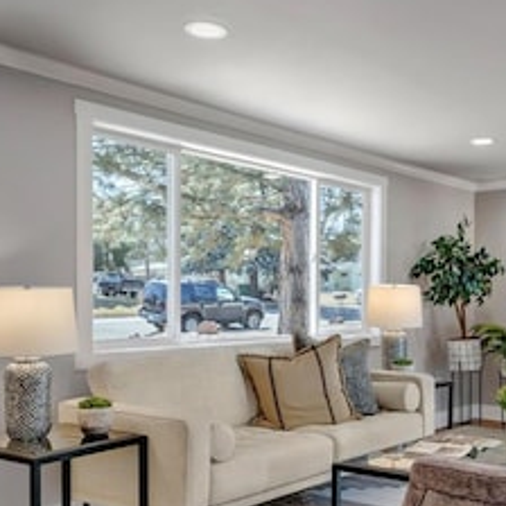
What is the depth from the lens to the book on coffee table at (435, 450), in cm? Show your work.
Edges: (406, 447), (472, 450)
Real size parallel to the image plane ≈ 30.5 cm
Apparent size = √((472 - 406)² + (450 - 447)²) = 66 px
Focal length ≈ 750 px
Distance = focal length × real size / apparent size = 750 × 30.5 / 66 = 346.6 cm
